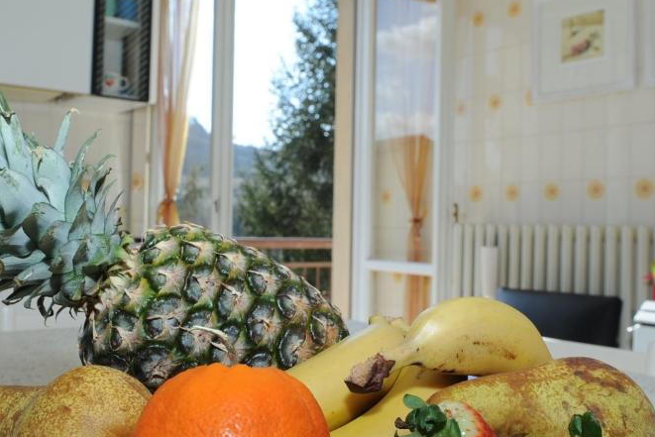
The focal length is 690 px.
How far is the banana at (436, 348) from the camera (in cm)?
54.6
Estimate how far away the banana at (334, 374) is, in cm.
54.3
